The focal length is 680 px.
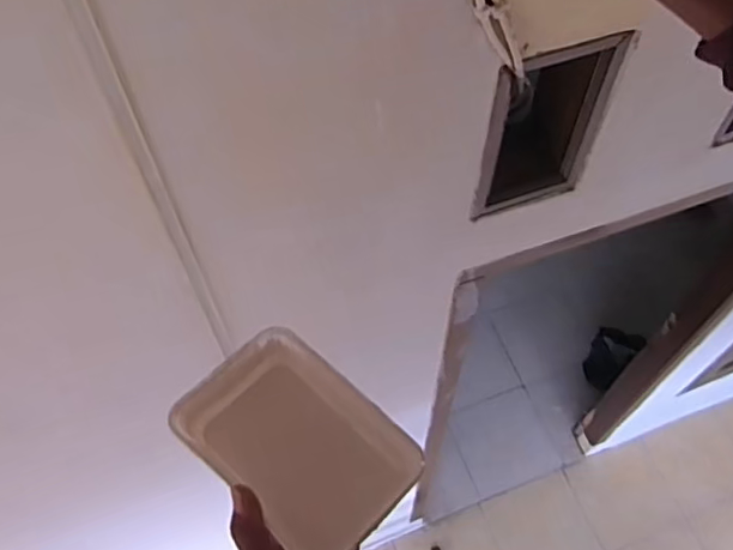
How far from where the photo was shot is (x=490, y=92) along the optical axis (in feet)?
2.268

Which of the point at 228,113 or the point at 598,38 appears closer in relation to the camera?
the point at 228,113

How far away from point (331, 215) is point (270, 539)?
41.7 centimetres

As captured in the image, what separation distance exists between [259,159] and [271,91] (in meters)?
0.078

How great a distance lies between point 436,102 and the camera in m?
0.674

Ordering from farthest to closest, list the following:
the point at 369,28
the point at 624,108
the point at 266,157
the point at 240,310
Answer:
the point at 624,108 → the point at 240,310 → the point at 266,157 → the point at 369,28

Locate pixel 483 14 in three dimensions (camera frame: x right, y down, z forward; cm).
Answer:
(10.0, -22.1, 58.8)

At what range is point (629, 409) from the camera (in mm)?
2608

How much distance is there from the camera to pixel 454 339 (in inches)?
47.63

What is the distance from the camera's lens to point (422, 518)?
9.077 ft

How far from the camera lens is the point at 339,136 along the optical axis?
0.675 metres

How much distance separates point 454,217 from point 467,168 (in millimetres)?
89

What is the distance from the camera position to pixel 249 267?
2.656 feet

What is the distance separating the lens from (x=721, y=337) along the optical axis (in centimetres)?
215.0

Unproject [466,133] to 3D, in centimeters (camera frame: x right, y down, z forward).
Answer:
(10.8, -15.1, 73.7)

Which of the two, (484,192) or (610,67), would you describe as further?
(484,192)

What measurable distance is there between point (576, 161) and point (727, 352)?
172.8 centimetres

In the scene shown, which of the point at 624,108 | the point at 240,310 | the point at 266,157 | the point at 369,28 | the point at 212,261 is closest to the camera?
the point at 369,28

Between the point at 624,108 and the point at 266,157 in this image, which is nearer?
the point at 266,157

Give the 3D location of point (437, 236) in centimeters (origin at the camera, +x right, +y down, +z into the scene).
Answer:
(9.3, -4.9, 88.8)

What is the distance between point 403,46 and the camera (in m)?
0.597

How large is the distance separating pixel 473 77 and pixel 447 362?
726mm

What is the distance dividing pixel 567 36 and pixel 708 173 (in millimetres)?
428
